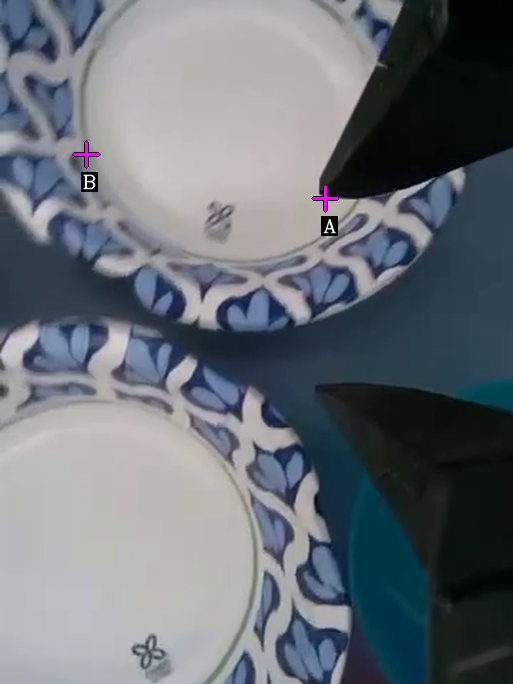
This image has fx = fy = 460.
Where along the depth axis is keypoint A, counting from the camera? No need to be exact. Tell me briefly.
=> 8 inches or so.
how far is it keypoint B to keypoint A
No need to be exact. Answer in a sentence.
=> I'd say 4 inches.
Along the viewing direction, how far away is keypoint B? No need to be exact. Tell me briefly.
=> Around 8 inches.
